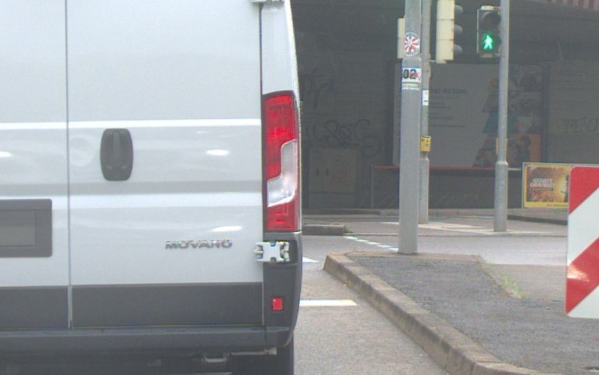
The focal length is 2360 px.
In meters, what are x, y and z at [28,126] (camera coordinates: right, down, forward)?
(-1.13, -0.25, 9.83)

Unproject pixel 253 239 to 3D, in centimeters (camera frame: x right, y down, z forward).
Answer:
(-19, 21, 987)

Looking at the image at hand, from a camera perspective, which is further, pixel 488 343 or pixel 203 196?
pixel 488 343

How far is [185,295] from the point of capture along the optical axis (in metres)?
9.91

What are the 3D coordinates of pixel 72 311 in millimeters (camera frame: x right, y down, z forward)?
(-946, 511, 9831)

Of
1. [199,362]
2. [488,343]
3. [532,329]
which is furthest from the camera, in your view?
[532,329]

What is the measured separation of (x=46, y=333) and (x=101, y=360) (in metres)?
0.27

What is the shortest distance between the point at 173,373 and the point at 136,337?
949 millimetres

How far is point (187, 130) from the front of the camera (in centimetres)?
985

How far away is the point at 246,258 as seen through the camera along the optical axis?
990 cm

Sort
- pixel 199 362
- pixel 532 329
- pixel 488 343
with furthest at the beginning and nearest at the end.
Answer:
1. pixel 532 329
2. pixel 488 343
3. pixel 199 362

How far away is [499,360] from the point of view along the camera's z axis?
1197 cm

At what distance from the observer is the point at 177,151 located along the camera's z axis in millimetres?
9871

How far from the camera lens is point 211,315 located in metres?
9.90

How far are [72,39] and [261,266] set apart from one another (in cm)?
123

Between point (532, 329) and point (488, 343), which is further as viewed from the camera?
point (532, 329)

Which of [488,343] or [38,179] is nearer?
[38,179]

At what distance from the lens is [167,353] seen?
9.84 metres

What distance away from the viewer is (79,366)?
9.77m

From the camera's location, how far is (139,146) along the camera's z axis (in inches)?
387

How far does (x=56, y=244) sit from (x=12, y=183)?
314mm

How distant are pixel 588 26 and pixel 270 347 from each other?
42.7 m

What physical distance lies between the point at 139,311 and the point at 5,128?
944 millimetres
